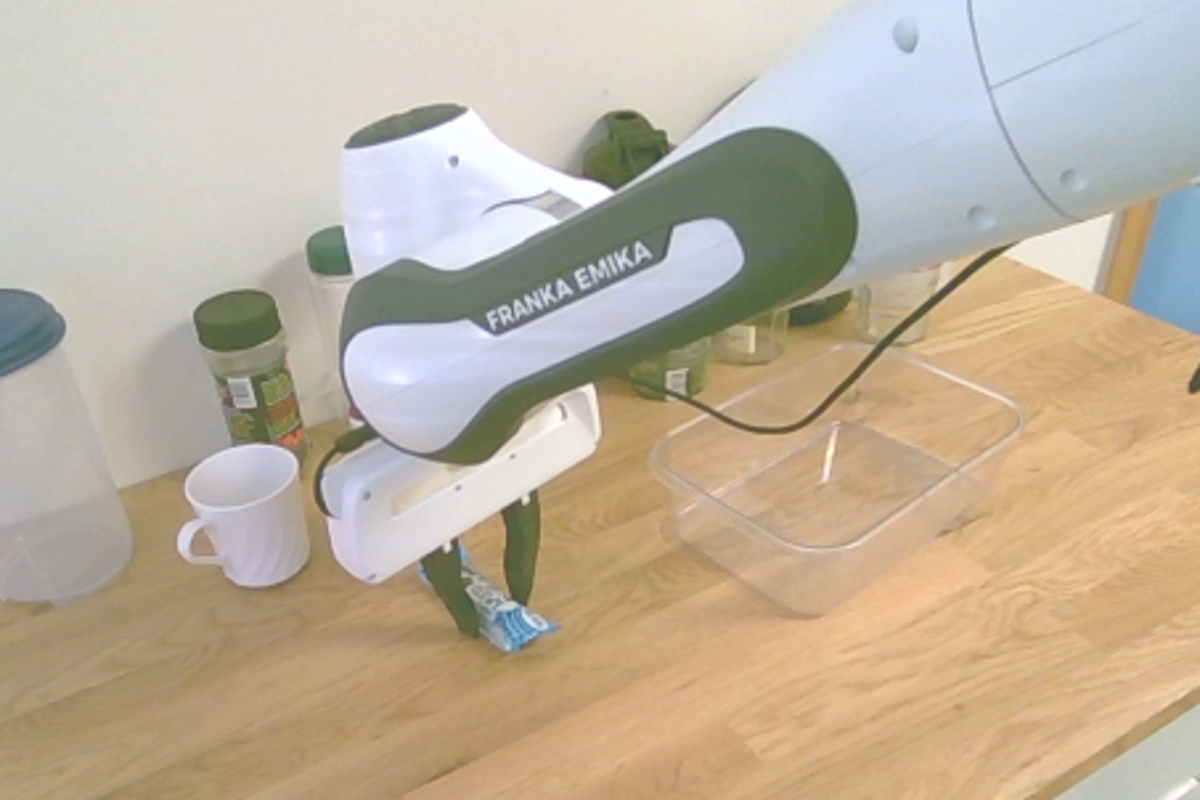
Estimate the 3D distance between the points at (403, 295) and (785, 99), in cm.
17.6
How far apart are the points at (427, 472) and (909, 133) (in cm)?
36.2
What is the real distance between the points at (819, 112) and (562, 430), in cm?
36.7
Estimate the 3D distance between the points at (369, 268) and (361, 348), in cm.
11.3
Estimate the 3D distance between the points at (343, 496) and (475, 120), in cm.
22.0
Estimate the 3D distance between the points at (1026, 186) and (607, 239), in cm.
13.9
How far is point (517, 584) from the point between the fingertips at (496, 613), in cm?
2.6
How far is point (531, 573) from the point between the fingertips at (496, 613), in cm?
3.9
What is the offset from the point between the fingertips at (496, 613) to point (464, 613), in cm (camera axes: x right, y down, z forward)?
-1.9, -0.4, -3.9
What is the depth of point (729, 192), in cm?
34.6
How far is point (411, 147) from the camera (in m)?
0.513
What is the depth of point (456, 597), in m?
0.694
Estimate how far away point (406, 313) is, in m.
0.439
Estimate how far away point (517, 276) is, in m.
0.402
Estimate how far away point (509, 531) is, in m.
0.717
